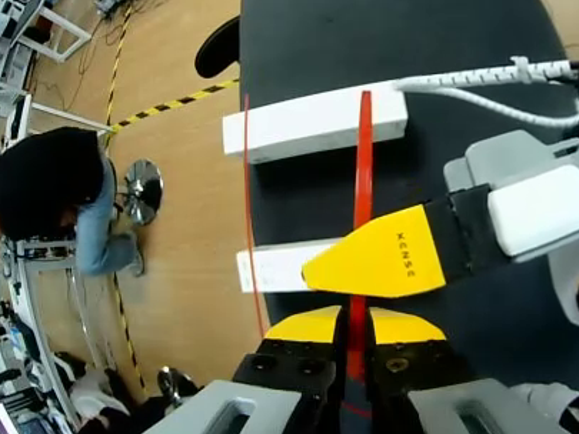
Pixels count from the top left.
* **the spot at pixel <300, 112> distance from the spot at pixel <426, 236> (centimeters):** 37.3
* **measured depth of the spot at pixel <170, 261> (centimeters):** 158.8
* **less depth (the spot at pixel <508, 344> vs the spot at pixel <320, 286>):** spot at pixel <320, 286>
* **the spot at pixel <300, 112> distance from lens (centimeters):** 41.9
